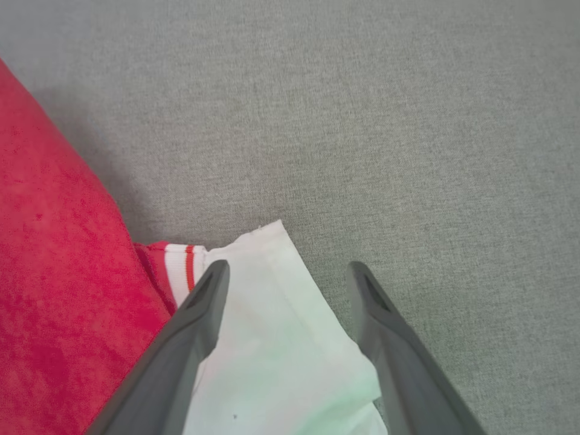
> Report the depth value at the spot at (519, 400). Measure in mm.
Approx. 139 mm.
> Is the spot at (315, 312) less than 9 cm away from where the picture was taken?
No.
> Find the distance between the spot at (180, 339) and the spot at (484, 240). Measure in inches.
Approx. 6.3 in.
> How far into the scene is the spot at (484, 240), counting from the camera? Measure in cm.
Approx. 16.0 cm.
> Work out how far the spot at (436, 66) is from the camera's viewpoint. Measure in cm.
Approx. 19.7 cm.
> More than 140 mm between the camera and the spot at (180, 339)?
No.
